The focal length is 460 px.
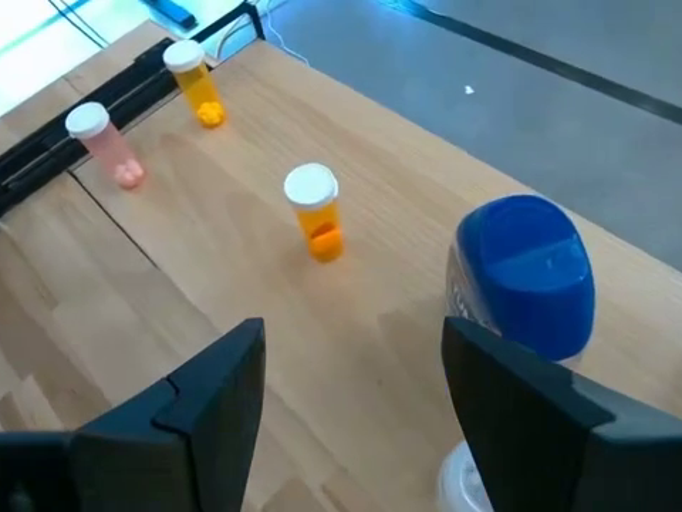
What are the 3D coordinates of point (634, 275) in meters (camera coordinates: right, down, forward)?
(0.157, 0.010, 0.253)

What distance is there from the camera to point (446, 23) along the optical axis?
196.1cm

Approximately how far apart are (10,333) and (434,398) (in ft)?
1.446

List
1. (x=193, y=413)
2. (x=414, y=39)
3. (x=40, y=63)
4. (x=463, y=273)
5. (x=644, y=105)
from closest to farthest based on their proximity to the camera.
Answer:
(x=193, y=413)
(x=463, y=273)
(x=644, y=105)
(x=414, y=39)
(x=40, y=63)

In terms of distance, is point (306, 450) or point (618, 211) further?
point (618, 211)

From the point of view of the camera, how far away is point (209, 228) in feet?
0.994

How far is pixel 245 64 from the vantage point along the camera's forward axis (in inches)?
15.17

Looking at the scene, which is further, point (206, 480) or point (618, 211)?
point (618, 211)

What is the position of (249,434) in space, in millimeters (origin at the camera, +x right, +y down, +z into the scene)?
(-18, 34, 88)

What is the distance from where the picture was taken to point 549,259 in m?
0.165

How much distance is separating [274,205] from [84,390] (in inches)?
10.63

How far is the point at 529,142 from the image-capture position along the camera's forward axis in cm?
158.0

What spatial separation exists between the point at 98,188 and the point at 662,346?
1.210 feet

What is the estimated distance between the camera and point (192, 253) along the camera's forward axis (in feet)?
0.963

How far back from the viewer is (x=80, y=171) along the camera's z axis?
34.9 centimetres

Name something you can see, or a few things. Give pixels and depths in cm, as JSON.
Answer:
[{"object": "large round blue medicine bottle", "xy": [523, 278], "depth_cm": 16.4}]

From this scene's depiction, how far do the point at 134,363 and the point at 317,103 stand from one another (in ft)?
0.945

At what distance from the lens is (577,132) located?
157.7 centimetres
